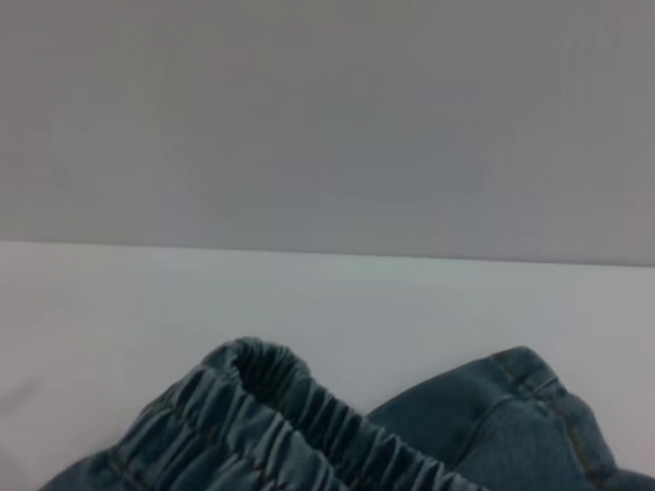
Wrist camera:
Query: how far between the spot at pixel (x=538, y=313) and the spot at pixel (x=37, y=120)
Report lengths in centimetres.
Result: About 30 cm
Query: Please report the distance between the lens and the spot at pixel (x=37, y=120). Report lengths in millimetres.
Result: About 392 mm
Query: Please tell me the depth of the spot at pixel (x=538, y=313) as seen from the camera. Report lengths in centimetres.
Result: About 35 cm
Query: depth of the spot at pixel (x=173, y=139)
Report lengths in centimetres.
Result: About 38 cm
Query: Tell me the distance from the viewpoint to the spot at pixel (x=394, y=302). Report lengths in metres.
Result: About 0.37 m
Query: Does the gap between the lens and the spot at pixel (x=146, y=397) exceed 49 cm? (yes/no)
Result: No
